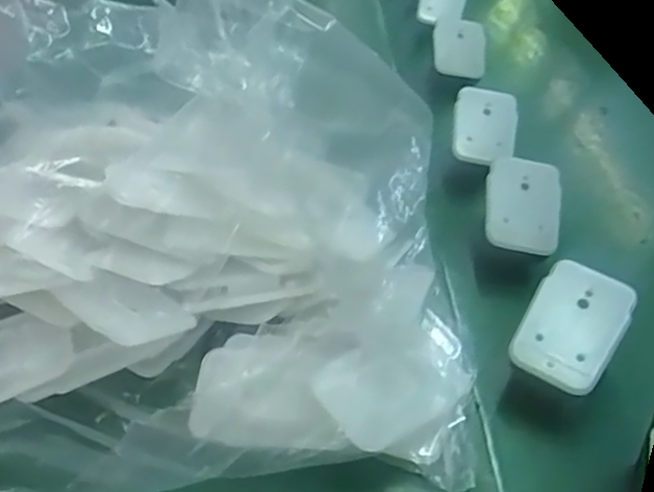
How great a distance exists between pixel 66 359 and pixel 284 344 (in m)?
0.095

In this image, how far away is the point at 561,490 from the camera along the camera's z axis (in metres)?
0.298

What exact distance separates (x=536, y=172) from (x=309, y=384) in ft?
0.643

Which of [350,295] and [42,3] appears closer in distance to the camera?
[42,3]

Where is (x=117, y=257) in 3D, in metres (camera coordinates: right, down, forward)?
(-0.098, 0.006, 0.326)

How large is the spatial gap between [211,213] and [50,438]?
12.2 centimetres

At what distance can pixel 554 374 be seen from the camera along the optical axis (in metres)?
0.320

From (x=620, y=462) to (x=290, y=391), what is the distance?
14.7 centimetres

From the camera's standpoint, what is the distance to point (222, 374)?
307mm

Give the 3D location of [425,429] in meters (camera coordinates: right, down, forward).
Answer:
(0.041, 0.077, 0.292)

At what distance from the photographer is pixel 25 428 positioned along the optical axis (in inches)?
11.16

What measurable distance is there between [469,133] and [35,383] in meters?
0.305

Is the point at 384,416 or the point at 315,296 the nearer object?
the point at 384,416

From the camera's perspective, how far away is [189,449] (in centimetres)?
28.0

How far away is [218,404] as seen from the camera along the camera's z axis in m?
0.297

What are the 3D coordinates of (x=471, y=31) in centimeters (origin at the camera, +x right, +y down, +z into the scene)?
(11.3, -16.8, 54.7)

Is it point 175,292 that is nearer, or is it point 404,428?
point 404,428

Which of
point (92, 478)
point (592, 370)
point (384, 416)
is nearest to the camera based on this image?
point (92, 478)

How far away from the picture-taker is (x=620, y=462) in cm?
30.4

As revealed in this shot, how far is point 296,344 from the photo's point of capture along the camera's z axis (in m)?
0.313

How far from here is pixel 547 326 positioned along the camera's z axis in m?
0.331

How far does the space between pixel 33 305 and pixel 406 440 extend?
17.3cm

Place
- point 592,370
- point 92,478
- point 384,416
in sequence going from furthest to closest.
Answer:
1. point 592,370
2. point 384,416
3. point 92,478
